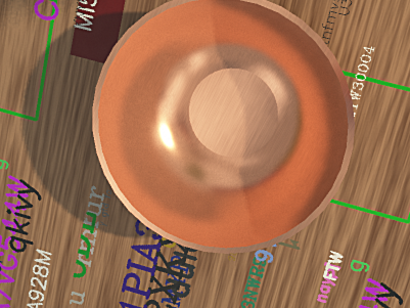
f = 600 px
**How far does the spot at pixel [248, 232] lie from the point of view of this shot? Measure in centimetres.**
Depth: 30.4 centimetres.

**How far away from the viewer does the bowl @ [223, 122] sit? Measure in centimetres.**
I'd say 32.7 centimetres.

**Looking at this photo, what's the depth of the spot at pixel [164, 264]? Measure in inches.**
The spot at pixel [164, 264] sits about 14.1 inches away.

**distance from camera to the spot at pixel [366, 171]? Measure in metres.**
About 0.321 metres from the camera.

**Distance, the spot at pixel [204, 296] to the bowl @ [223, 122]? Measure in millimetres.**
About 106 millimetres.

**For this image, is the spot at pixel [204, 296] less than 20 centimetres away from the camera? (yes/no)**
No.

